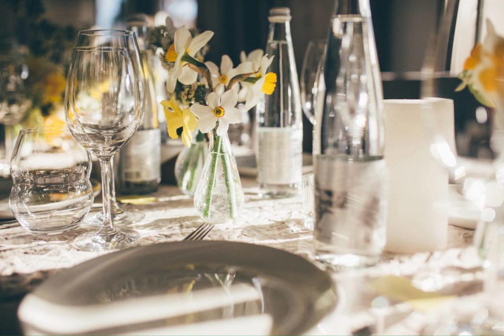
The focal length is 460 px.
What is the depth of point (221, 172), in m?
0.746
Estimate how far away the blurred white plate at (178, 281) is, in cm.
47.3
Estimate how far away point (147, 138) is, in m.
0.953
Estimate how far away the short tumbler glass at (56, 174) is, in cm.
70.9
